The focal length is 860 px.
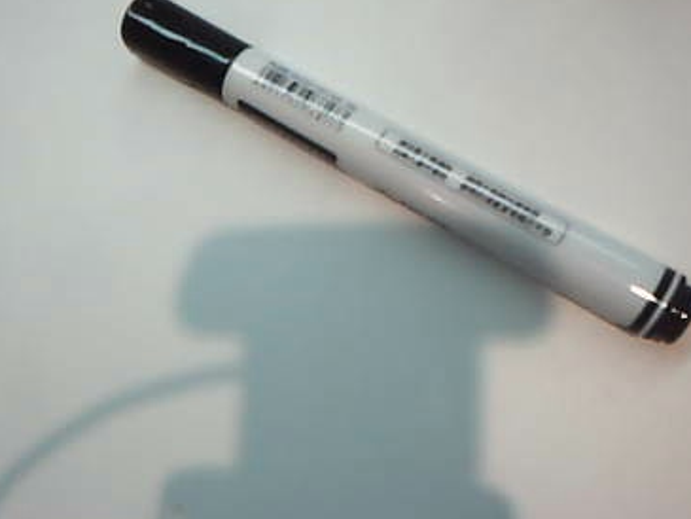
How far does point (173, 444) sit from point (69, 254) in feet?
0.18

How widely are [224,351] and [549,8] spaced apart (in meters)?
0.11

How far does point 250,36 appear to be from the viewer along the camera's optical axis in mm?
210

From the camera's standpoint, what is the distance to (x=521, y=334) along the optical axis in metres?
0.19

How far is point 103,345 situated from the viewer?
8.35 inches

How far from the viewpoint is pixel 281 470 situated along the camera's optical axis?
0.20 metres

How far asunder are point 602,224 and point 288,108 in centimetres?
7.3

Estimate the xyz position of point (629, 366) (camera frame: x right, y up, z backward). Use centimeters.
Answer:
(6.0, -2.3, -18.9)

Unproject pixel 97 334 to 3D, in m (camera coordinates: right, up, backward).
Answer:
(-0.062, -0.019, -0.213)

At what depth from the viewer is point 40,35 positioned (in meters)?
0.22

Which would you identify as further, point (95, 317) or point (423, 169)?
point (95, 317)

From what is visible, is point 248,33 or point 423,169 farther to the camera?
point 248,33

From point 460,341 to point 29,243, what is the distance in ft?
0.37

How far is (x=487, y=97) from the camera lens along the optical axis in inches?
7.79

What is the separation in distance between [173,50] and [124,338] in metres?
0.07

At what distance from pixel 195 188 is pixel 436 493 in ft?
0.30

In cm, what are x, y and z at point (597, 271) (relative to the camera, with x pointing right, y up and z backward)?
(5.1, -0.2, -17.8)

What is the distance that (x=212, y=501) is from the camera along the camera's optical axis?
0.670ft

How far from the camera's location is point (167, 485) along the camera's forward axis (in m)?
0.21

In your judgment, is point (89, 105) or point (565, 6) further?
point (89, 105)

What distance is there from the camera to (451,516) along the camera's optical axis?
19.4 centimetres
